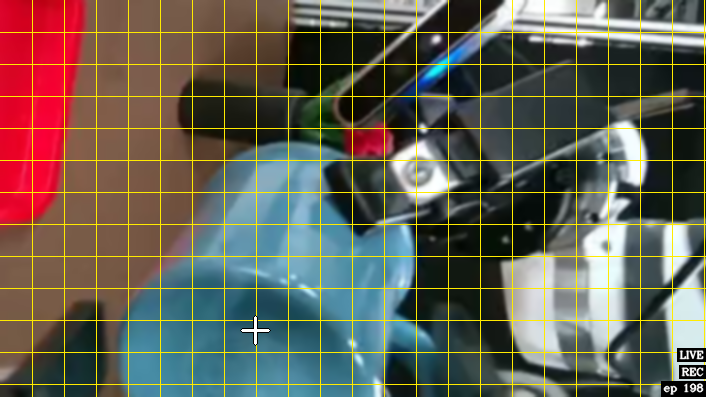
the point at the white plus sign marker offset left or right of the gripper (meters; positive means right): -0.006
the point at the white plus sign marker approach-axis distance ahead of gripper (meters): 0.015
